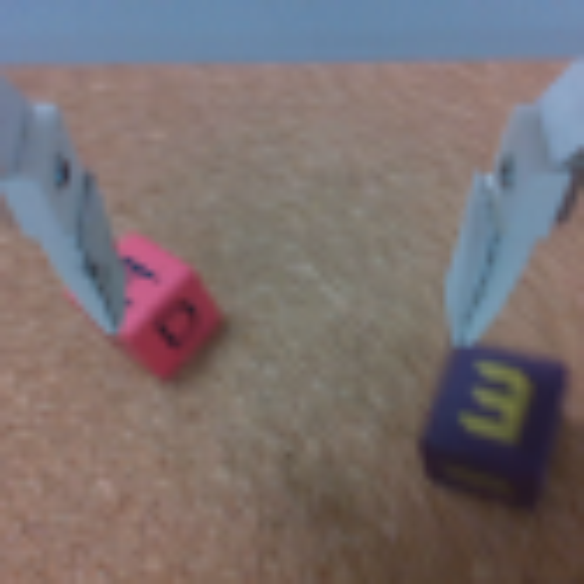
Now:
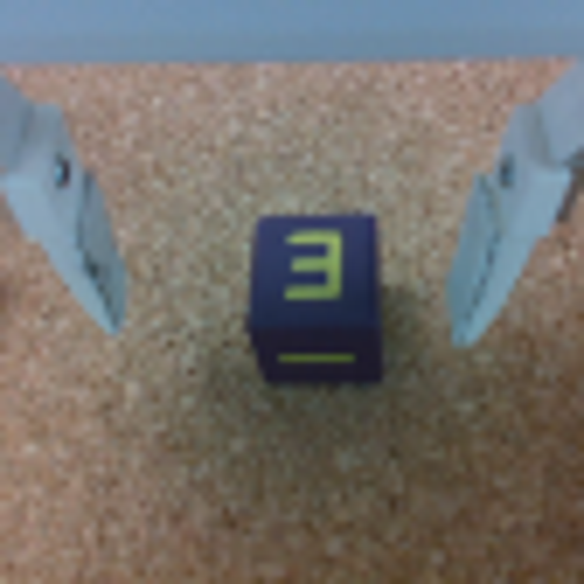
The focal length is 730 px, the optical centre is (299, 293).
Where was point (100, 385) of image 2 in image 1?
[287, 437]
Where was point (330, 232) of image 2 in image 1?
[514, 371]
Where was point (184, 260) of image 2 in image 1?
[377, 339]
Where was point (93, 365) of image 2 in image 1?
[285, 417]
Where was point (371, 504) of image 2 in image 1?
out of view
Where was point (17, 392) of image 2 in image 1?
[221, 424]
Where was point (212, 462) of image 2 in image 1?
[366, 536]
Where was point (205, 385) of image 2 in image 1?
[373, 464]
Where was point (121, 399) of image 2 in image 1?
[302, 455]
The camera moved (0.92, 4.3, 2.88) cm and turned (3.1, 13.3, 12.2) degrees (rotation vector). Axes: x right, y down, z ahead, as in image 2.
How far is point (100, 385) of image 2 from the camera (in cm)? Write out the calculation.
Match in image 1: (287, 437)
Lens distortion: small
Without the rotation = (287, 437) rotated by (-3.1, -13.3, -12.2) degrees = (151, 501)
Disparity in y = 501 - 385 = 116 px
Pixels from centre = 501 - 293 = 208 px
Depth = (focal length * move down - pixels from centre * move ahead) / disparity = (730 * 4.3 - 208 * 2.88) / 116 = (3139 - 599.04) / 116 = 2539.96 / 116 = 21.9 cm
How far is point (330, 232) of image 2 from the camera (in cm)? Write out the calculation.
Match in image 1: (514, 371)
Lens distortion: small
Without the rotation = (514, 371) rotated by (-3.1, -13.3, -12.2) degrees = (356, 379)
Disparity in y = 379 - 232 = 147 px
Pixels from centre = 379 - 293 = 86 px
Depth = (focal length * move down - pixels from centre * move ahead) / disparity = (730 * 4.3 - 86 * 2.88) / 147 = (3139 - 247.68) / 147 = 2891.32 / 147 = 19.7 cm
